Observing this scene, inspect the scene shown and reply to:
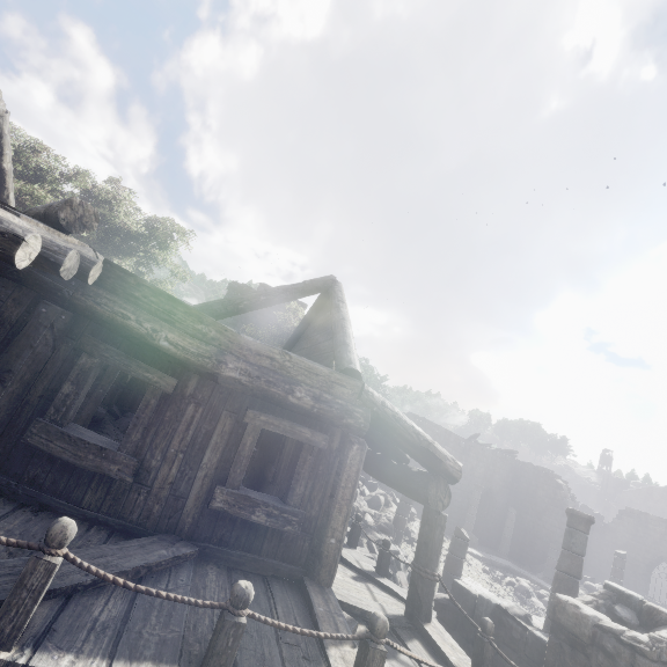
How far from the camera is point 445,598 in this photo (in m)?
8.06

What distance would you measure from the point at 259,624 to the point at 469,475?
27809 mm

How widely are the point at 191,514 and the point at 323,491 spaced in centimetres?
189

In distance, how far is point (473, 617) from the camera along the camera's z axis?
23.8 ft

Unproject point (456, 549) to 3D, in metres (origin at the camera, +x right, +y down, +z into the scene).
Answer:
(3.86, 6.77, 11.68)

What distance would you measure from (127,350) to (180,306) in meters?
0.92

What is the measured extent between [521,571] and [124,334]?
24714mm

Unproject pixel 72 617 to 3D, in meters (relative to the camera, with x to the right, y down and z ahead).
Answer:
(-2.14, 2.34, 3.11)

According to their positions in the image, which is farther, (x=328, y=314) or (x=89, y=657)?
(x=328, y=314)

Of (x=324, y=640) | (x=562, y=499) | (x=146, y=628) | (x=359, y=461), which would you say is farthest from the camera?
(x=562, y=499)

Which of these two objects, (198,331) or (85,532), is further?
(198,331)

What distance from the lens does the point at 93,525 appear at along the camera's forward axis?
467cm

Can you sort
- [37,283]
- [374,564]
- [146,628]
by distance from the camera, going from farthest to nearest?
[374,564] → [37,283] → [146,628]

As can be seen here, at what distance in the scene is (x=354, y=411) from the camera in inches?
238

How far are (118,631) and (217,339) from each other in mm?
3395

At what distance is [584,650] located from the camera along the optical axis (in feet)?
17.5

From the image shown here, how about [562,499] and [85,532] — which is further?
[562,499]

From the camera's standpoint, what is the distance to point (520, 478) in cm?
2971

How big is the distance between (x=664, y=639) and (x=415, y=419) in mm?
23104

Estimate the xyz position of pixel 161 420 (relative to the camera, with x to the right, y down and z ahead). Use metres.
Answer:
(-2.39, 1.22, 5.21)

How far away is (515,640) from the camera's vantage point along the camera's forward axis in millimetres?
6513

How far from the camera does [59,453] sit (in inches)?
183

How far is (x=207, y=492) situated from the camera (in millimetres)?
5211
